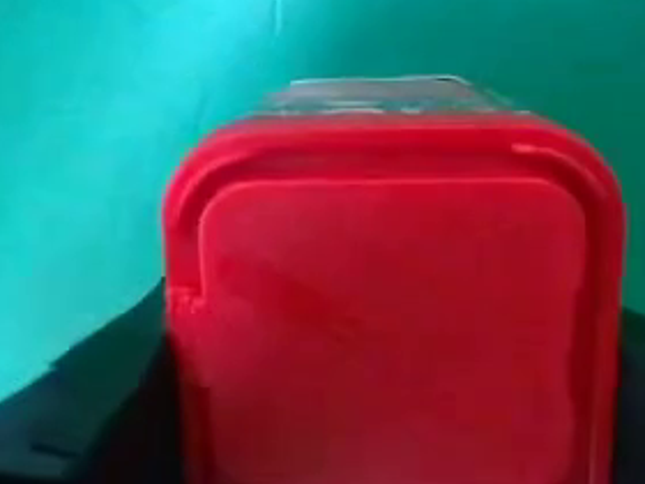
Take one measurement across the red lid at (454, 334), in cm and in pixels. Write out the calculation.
Physical size ≈ 4.6 cm
Edges: (167, 334), (618, 334)
Size in pixels = 618 − 167 = 451 px
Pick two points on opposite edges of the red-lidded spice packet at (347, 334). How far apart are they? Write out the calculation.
Physical size ≈ 4.7 cm
Edges: (167, 334), (620, 334)
Size in pixels = 620 − 167 = 453 px
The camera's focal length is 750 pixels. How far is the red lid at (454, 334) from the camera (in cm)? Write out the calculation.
Depth = focal length × physical size ÷ size in pixels = 750 × 4.6 ÷ 451 = 7.6 cm
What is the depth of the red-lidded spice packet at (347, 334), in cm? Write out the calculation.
Depth = focal length × physical size ÷ size in pixels = 750 × 4.7 ÷ 453 = 7.8 cm
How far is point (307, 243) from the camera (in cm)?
7.4
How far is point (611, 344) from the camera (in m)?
0.075
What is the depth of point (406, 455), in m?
0.078
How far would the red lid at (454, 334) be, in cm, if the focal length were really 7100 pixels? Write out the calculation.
Depth = focal length × physical size ÷ size in pixels = 7100 × 4.6 ÷ 451 = 72.4 cm
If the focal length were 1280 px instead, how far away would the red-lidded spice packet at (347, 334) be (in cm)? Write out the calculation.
Depth = focal length × physical size ÷ size in pixels = 1280 × 4.7 ÷ 453 = 13.3 cm
